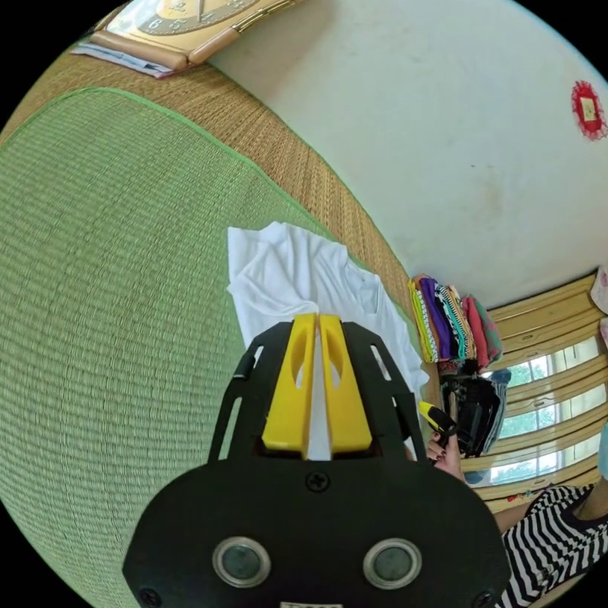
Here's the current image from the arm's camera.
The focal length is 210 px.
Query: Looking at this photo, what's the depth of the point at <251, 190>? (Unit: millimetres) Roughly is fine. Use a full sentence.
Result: The point at <251, 190> lies at roughly 241 mm from the camera.
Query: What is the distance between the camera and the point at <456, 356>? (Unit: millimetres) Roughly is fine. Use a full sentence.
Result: Seen from the camera, the point at <456, 356> lies at a depth of 678 mm.
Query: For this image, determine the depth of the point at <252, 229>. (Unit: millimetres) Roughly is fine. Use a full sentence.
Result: The camera is separated from the point at <252, 229> by 226 mm.
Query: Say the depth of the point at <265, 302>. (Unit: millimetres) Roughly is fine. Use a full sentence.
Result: From the viewpoint of this photo, the point at <265, 302> is 206 mm away.
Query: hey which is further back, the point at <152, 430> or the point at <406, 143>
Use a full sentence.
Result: Checking the point at <152, 430> against the point at <406, 143>, the farther from the camera turns out to be the point at <406, 143>.
